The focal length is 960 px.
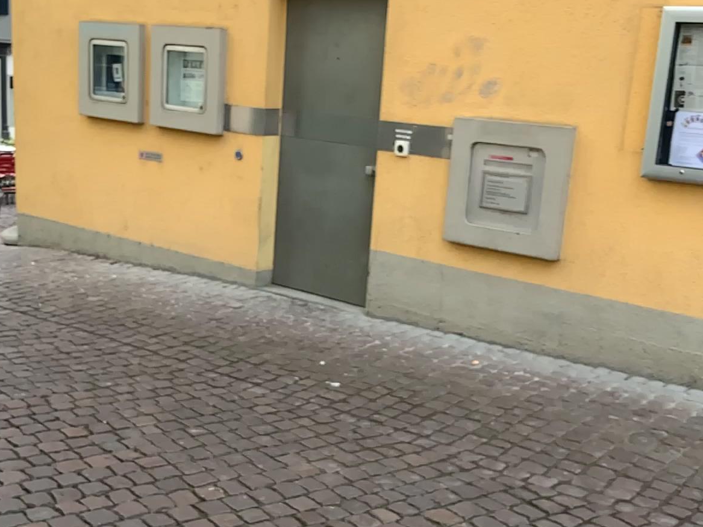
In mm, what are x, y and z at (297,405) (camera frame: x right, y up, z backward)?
(-231, -607, -4099)

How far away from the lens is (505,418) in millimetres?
4108

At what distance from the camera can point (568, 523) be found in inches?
124

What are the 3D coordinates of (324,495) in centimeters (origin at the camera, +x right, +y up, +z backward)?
(-9, -77, -319)

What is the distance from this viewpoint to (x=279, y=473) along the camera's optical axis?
3346mm

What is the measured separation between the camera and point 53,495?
3017mm

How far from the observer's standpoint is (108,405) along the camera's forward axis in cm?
390

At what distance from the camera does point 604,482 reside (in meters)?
3.50

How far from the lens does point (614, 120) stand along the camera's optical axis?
507 cm

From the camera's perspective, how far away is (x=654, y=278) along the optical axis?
496cm

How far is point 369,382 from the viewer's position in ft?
14.8
